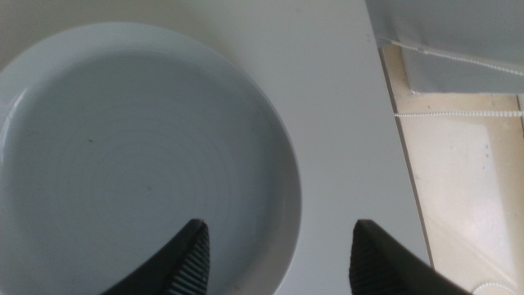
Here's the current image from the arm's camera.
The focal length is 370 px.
Input: Would moving the gripper 7cm in its pointing direction leave it still before the white bowl at (124, 147)? Answer yes or no.
Output: Yes
Input: Do we move right or left to line up with the white bowl at (124, 147)?
Output: Left
